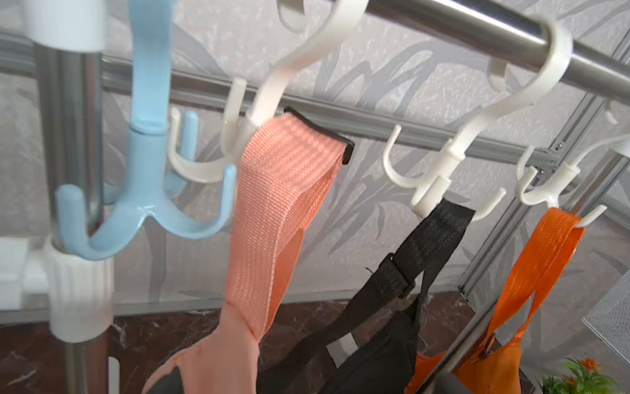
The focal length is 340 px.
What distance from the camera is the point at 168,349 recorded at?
553 mm

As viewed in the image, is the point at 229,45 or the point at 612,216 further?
the point at 612,216

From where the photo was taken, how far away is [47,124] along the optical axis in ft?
0.37

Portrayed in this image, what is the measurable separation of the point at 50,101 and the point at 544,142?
36.21 inches

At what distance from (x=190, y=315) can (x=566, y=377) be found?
25.59 inches

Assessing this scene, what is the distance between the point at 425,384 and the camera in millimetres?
461

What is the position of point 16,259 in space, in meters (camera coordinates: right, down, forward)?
(-0.125, 0.025, 0.141)

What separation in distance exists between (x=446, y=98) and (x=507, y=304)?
14.91 inches

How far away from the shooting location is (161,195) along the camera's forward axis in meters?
0.15

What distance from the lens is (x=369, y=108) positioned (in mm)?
582

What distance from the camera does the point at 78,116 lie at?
0.371 ft

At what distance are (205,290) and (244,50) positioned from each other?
0.43 m

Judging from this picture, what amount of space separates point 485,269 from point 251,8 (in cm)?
85.8

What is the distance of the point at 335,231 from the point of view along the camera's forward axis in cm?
71.7

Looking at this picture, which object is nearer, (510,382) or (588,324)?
(510,382)

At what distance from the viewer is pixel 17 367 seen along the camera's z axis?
46.3 cm

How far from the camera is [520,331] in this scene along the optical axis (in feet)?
1.18

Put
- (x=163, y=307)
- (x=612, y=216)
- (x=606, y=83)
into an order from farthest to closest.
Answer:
(x=612, y=216) > (x=163, y=307) > (x=606, y=83)

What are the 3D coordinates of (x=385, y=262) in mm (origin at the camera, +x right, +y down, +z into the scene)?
(57, 50, 281)

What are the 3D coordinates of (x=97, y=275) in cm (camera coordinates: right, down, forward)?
(-9.7, 3.2, 15.0)

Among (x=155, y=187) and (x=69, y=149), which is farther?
(x=155, y=187)

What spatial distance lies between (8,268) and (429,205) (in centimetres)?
23.3

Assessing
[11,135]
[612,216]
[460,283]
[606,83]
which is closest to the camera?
[606,83]
